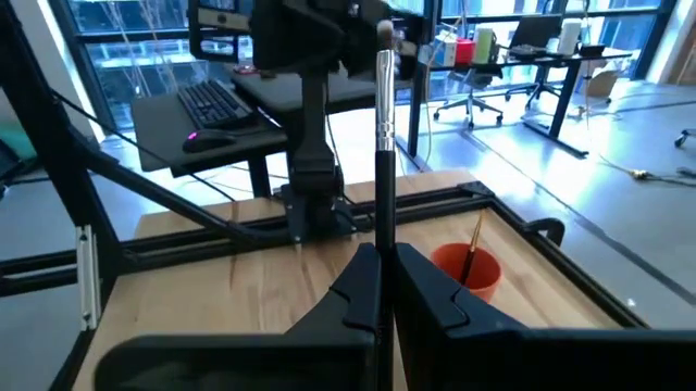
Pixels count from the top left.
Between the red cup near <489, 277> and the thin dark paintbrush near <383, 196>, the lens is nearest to the thin dark paintbrush.
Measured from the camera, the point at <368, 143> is 3.08m away.
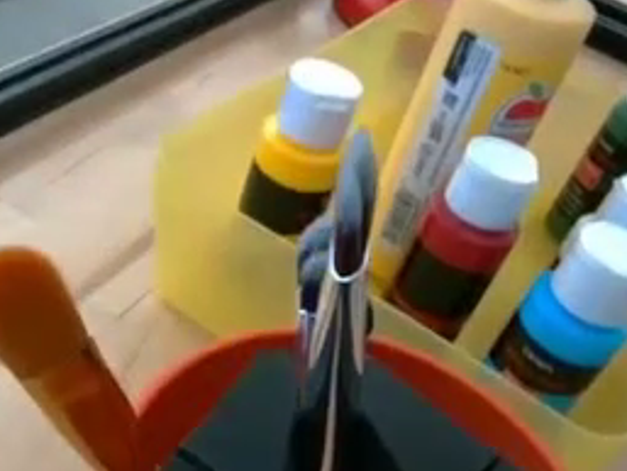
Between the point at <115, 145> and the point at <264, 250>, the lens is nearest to the point at <264, 250>.
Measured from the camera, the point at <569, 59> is 0.30m away.
